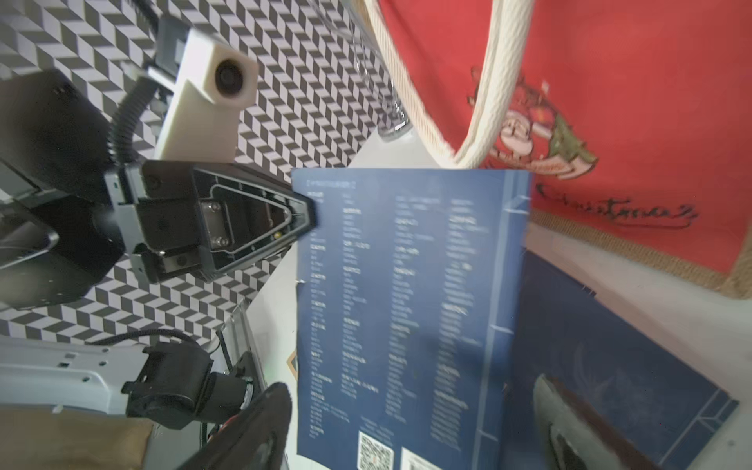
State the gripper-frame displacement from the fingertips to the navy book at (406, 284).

Right 0.9 cm, up 0.5 cm and forward 5.5 cm.

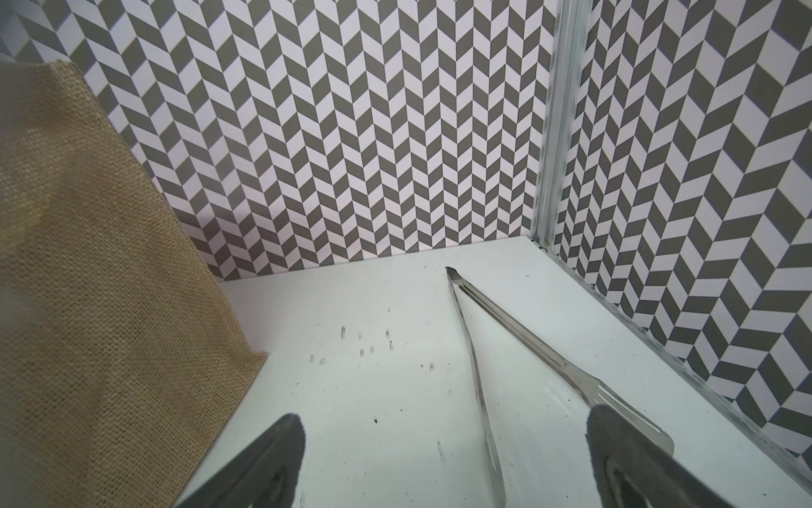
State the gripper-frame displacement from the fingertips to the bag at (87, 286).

Left 19.7 cm, up 0.2 cm and forward 7.9 cm.

